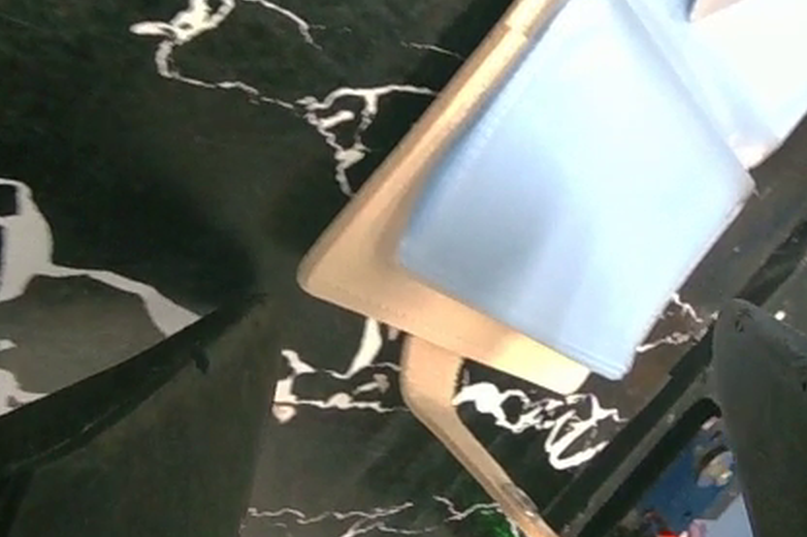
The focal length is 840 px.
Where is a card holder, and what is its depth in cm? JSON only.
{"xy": [584, 190], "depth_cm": 17.0}
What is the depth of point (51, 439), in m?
0.082
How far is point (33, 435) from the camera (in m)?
0.084
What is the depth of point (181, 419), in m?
0.104
